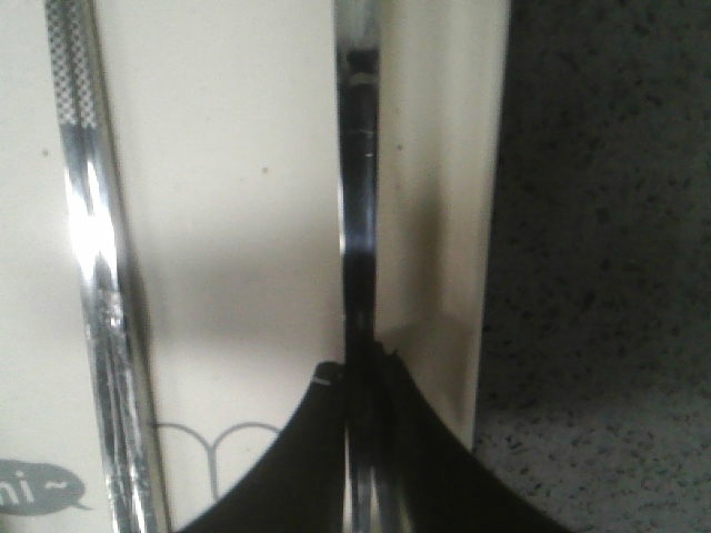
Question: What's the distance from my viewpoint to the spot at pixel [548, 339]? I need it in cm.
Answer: 12.8 cm

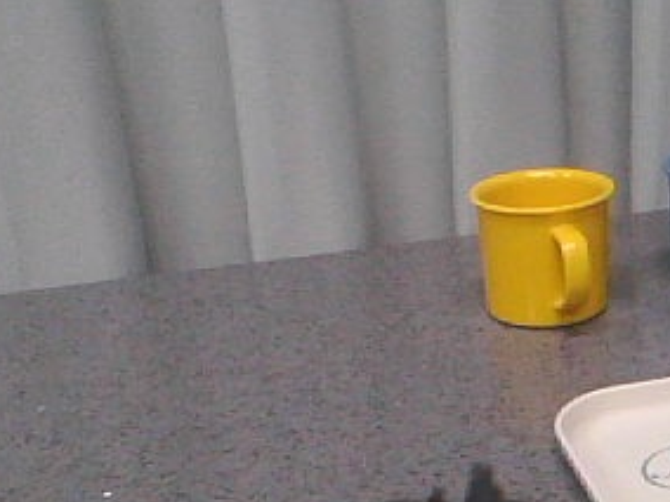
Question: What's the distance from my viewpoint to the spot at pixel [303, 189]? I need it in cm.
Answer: 78.0 cm

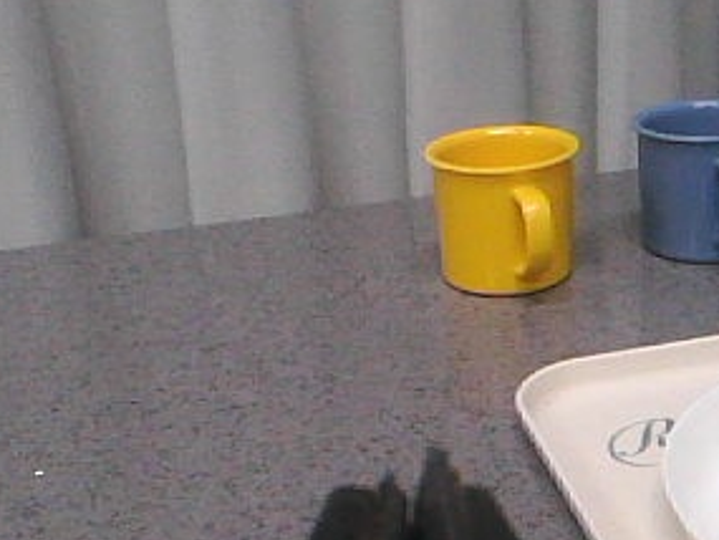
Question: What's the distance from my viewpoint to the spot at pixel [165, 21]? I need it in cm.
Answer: 75.2 cm

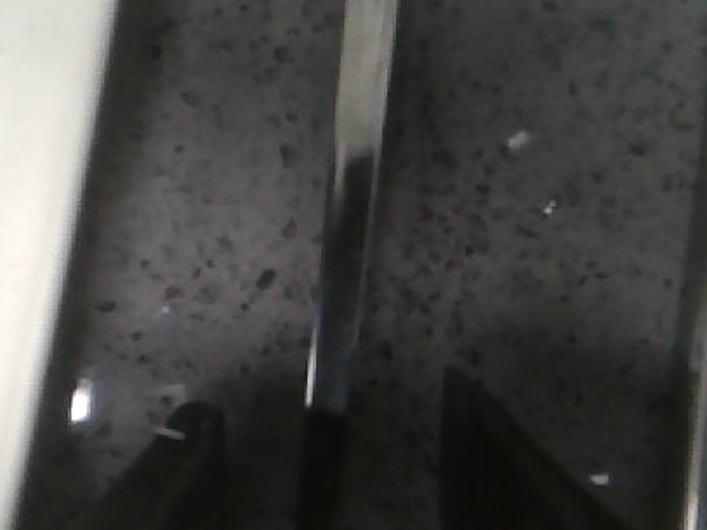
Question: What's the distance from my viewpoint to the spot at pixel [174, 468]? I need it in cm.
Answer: 9.3 cm

